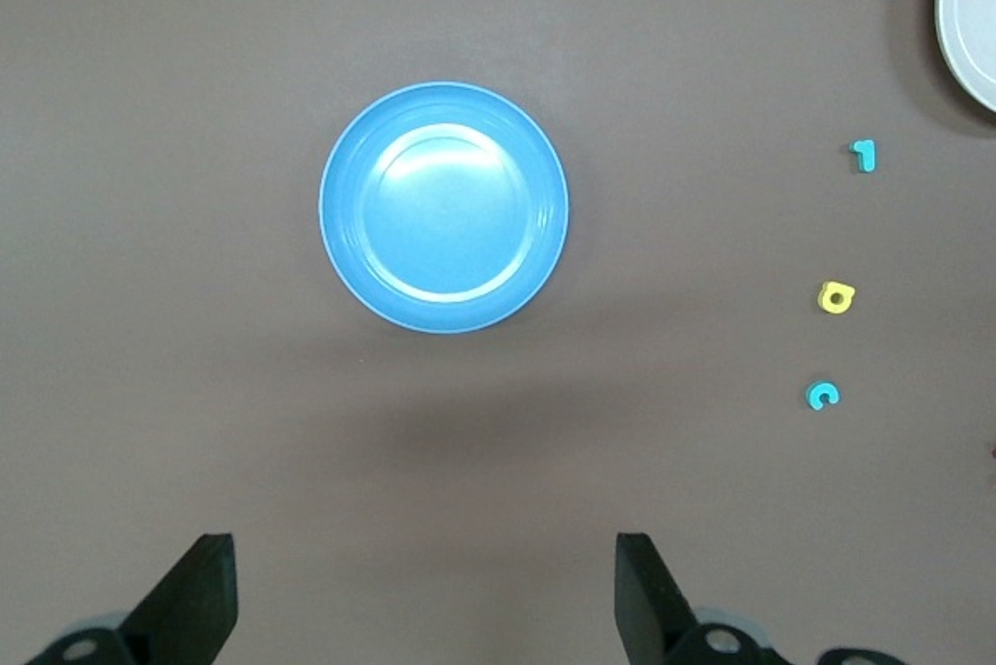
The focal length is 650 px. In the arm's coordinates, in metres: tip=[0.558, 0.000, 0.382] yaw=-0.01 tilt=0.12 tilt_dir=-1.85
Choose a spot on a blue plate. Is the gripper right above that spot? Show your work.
Blue plate: at (442, 200)
Going straight down, the gripper lands at: (469, 286)
Error right in the picture ≈ -0.022 m
Error up in the picture ≈ 0.071 m
Picture right, in the arm's axes = (cos(yaw), sin(yaw)) = (cos(-0.01), sin(-0.01)) = (1.000, -0.010)
Picture up, in the arm's axes = (-sin(yaw), cos(yaw)) = (0.010, 1.000)
Move = error right * picture right + error up * picture up = -0.022 * (1.000, -0.010) + 0.071 * (0.010, 1.000) = (-0.021, 0.071) m
Goal = tip + move = (0.558, 0.000) + (-0.021, 0.071) = (0.537, 0.071) m
Distance to move = sqrt((-0.021)^2 + 0.071^2) = 0.074 m
Lined up (within 0.02 m)? 0.074 >= 0.02, so no
